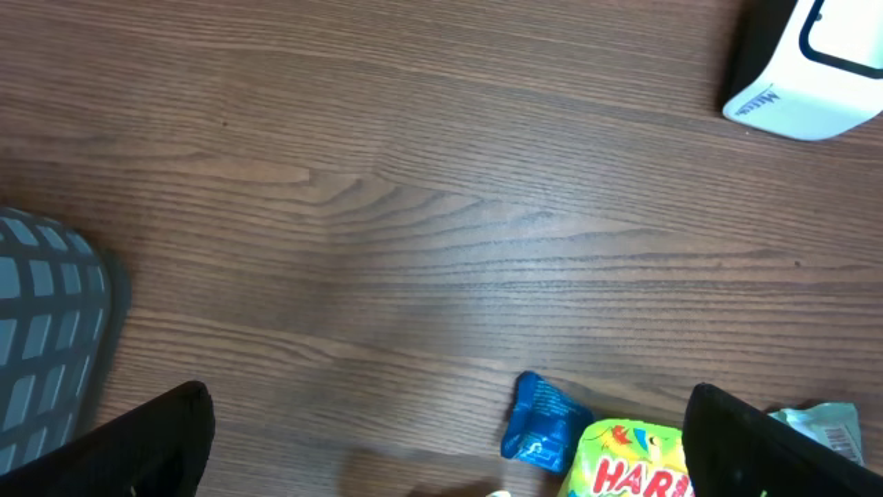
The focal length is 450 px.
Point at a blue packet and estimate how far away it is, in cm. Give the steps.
Position in the image: (549, 420)
Endpoints: (525, 460), (560, 391)
Size in pixels = sqrt((560 - 525)^2 + (460 - 391)^2) = 77 px
Actual size ≈ 5.3 cm
Depth = focal length * actual size / size in pixels = 450 * 5.3 / 77 = 31.0 cm
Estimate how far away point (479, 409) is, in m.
0.34
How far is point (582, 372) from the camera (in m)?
0.34
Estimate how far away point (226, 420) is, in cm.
32.7
